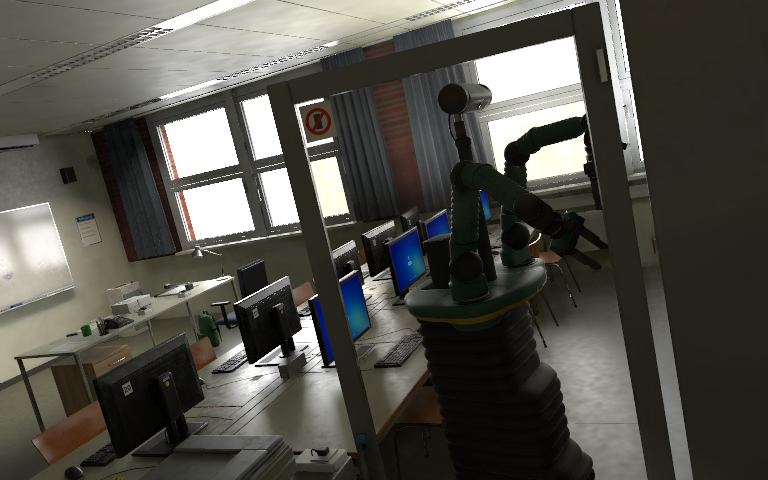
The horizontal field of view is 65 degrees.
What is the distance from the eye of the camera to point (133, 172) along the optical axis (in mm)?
8620

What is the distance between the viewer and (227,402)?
127.49 inches

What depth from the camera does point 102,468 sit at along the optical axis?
109.24 inches

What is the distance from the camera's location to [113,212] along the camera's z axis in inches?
361.75

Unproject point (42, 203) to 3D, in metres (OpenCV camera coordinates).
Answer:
(-4.606, -0.492, 8.138)

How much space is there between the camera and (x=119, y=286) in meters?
8.67

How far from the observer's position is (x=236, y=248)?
8.47 meters

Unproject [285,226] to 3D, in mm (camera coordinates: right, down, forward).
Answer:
(-1312, -180, 8036)

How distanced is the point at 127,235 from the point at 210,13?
19.381 feet

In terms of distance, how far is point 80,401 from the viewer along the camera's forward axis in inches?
211.94

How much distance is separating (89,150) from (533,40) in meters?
9.03

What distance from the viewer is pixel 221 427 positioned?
115.34 inches

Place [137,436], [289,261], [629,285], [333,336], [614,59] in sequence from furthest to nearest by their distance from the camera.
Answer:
1. [289,261]
2. [614,59]
3. [137,436]
4. [333,336]
5. [629,285]

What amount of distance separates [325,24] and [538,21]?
439.3cm

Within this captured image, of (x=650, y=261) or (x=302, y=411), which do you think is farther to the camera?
(x=650, y=261)

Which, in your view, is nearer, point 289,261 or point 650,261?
point 650,261

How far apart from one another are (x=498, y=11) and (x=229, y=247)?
15.543 feet

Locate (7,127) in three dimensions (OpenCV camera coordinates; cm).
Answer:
(-434.3, -129.8, 696.0)

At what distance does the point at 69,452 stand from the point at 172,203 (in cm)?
599.5

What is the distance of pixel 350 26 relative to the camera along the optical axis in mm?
5678

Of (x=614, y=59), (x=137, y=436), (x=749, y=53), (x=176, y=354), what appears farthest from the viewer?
(x=614, y=59)

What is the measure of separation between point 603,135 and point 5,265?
26.829 ft

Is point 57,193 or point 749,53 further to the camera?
point 57,193
